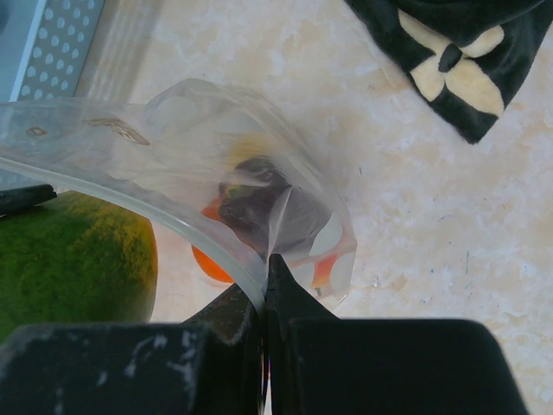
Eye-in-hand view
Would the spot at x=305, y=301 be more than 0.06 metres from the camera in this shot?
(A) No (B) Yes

(B)

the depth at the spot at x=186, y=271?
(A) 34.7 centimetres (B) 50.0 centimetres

(A)

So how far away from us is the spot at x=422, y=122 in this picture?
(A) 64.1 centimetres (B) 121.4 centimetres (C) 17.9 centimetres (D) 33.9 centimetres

(D)

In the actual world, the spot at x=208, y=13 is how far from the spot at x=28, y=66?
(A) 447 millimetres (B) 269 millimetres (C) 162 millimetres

(C)

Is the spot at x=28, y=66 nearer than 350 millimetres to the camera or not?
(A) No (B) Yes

(B)

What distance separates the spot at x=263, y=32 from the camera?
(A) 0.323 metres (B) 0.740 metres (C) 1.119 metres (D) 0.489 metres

(A)

